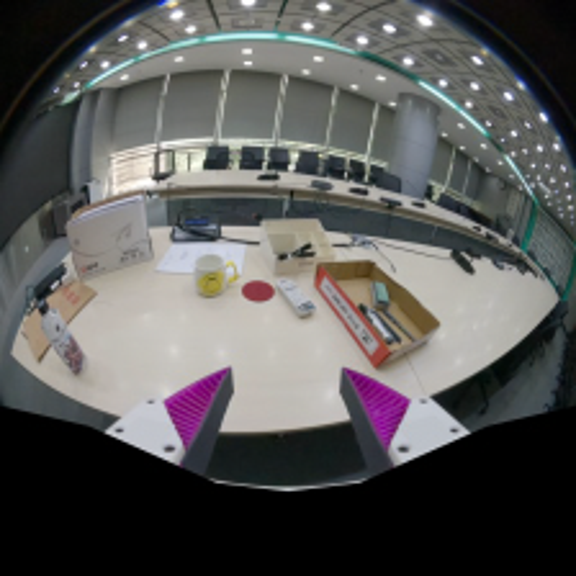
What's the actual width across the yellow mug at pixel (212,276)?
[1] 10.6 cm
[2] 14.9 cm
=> 1
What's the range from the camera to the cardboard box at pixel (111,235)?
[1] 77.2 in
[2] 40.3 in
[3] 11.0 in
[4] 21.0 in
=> 4
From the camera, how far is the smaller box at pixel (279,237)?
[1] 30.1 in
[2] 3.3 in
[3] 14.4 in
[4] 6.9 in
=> 1
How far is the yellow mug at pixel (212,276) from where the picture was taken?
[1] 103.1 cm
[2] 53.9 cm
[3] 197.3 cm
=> 2
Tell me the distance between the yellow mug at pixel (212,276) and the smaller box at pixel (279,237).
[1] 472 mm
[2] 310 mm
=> 2
